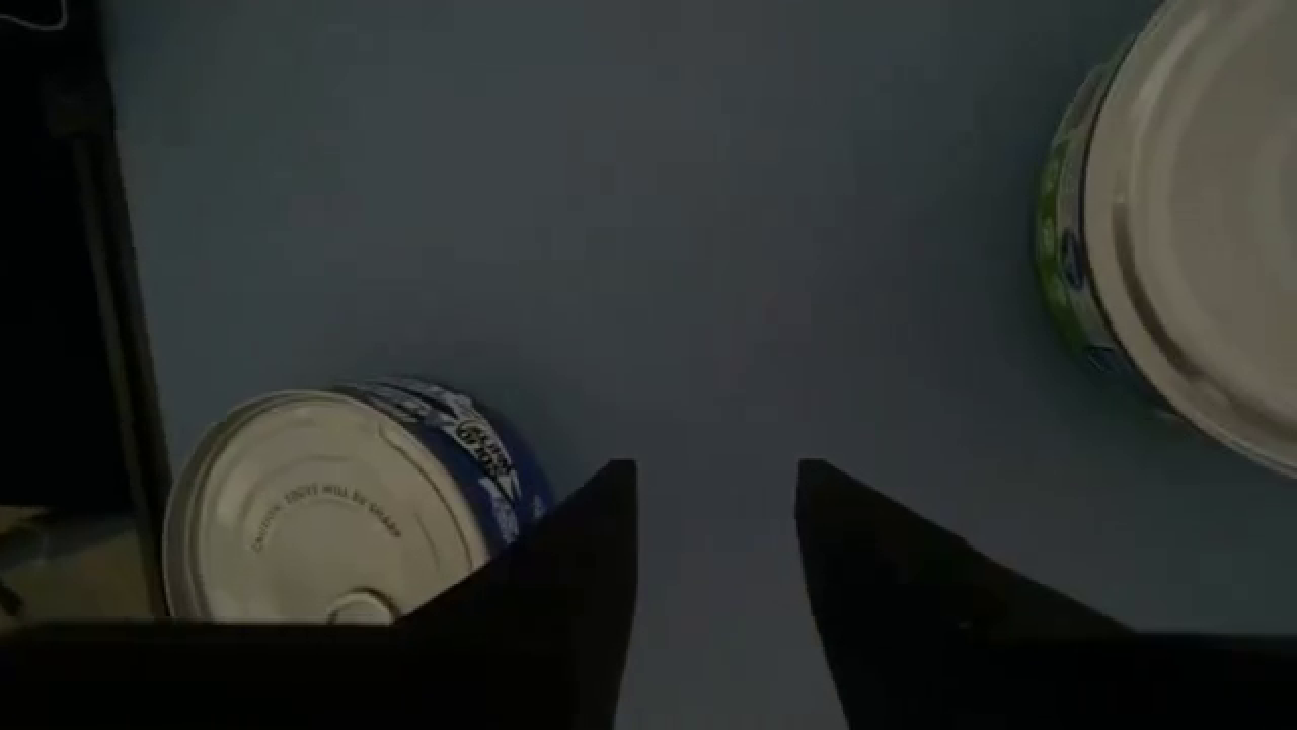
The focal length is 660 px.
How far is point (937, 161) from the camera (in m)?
0.128
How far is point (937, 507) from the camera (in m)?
0.134
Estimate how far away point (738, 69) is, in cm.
13.6
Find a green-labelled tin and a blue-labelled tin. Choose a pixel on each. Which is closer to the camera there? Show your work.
Green-labelled tin: pixel (1186, 226), depth ≈ 9.0 cm
Blue-labelled tin: pixel (347, 509), depth ≈ 13.6 cm
Comparison: 9.0 < 13.6
Closer: green-labelled tin
